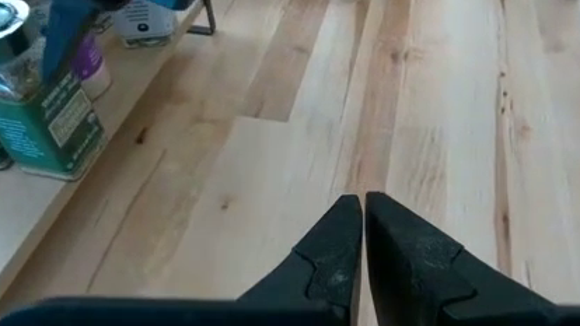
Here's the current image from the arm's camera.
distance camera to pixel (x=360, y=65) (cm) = 42.1
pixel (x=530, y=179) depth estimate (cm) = 32.8
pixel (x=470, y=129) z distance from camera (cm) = 36.2
